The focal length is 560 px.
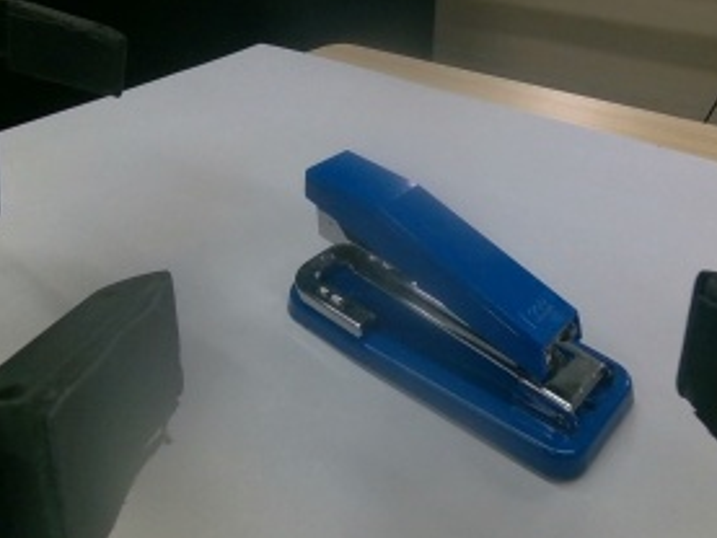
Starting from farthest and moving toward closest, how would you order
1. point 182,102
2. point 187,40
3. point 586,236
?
point 187,40
point 182,102
point 586,236

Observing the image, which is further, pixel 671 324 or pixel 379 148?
pixel 379 148

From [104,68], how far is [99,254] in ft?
0.374

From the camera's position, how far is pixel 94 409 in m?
0.069

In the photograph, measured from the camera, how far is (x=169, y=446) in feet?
0.632

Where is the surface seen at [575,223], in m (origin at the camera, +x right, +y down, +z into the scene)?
(0.108, -0.022, 0.274)

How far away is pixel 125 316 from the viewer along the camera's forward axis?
7.9 cm

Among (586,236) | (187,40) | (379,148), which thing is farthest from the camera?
(187,40)

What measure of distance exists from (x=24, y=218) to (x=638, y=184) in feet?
1.125

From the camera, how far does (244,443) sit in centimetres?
19.1

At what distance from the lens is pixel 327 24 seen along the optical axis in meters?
1.038

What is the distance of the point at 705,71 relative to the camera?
121.3cm

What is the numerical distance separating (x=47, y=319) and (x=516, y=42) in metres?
1.482

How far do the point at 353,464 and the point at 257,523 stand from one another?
33mm

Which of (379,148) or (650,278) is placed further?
(379,148)

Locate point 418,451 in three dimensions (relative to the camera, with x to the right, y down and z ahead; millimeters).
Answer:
(19, 59, 182)

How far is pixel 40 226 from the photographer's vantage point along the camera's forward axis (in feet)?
1.039

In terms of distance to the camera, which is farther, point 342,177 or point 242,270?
point 242,270

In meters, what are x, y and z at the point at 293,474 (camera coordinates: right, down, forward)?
(-0.020, 0.065, 0.180)

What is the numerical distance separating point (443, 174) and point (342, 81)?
177mm

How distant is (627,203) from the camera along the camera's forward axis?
0.930 feet

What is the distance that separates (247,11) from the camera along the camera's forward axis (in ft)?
3.015

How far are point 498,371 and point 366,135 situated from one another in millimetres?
229
